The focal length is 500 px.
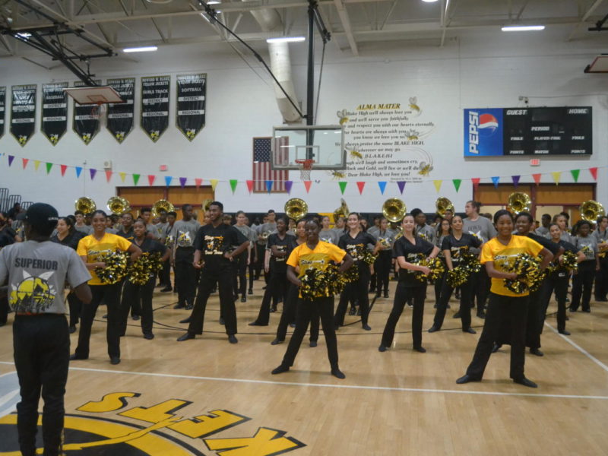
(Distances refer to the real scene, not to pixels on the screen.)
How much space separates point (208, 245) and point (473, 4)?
40.9 feet

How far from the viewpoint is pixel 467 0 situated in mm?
14850

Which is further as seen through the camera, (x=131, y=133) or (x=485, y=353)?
(x=131, y=133)

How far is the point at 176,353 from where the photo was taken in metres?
6.20

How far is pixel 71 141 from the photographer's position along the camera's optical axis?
1767cm

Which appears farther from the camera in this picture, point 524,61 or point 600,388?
point 524,61

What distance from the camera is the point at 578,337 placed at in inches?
283

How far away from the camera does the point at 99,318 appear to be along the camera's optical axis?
8647 mm

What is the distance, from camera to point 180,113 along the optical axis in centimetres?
1682

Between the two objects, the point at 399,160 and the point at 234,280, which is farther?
the point at 399,160

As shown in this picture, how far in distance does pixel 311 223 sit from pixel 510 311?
7.19 feet

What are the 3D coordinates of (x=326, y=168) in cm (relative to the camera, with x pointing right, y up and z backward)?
(55, 145, -1216)

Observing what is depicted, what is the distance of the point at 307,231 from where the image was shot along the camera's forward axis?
17.8 ft

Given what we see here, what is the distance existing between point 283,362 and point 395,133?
37.7 feet

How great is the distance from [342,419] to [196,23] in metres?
15.5

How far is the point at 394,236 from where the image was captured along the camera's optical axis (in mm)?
10252

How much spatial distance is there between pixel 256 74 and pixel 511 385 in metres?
13.6

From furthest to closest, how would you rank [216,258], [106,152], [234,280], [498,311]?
[106,152] → [234,280] → [216,258] → [498,311]

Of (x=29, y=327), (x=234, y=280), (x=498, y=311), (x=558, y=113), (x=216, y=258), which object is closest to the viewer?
(x=29, y=327)

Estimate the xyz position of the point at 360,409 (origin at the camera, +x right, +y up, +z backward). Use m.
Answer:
(0.49, -1.58, -4.34)

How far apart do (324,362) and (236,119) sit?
12090 mm

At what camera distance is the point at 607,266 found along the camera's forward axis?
434 inches

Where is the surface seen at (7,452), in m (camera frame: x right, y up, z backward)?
(-2.03, -1.54, -3.40)
